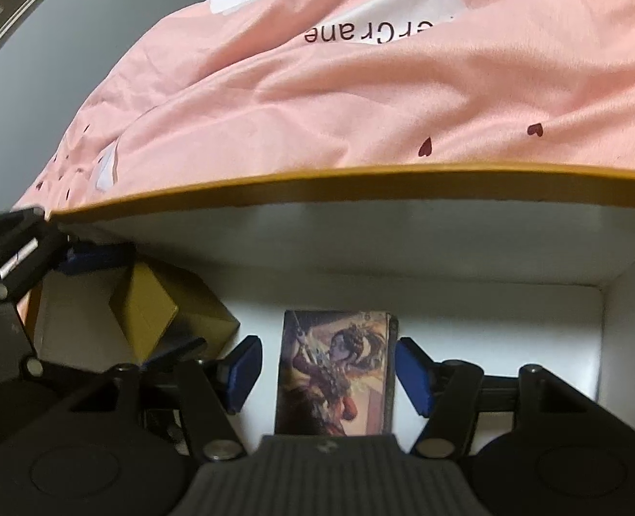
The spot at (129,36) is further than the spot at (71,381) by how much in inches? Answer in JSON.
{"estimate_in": 43.6}
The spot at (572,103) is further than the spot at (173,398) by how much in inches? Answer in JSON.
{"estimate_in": 3.2}
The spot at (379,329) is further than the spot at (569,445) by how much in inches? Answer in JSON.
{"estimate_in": 4.2}
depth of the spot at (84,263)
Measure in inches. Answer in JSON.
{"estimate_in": 6.3}
